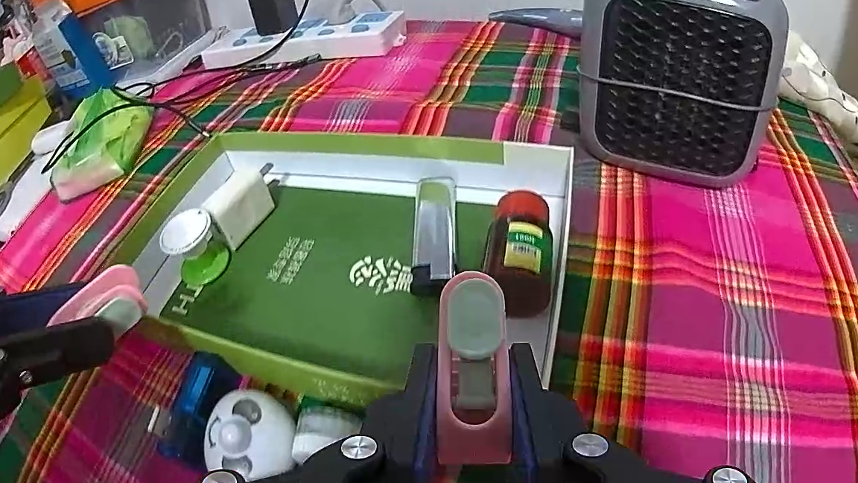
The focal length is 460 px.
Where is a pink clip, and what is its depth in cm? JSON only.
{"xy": [463, 444], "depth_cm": 10.3}
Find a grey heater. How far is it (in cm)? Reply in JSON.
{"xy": [683, 43], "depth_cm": 20.1}
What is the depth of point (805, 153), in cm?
28.7
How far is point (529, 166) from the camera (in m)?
0.248
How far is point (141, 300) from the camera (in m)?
0.136
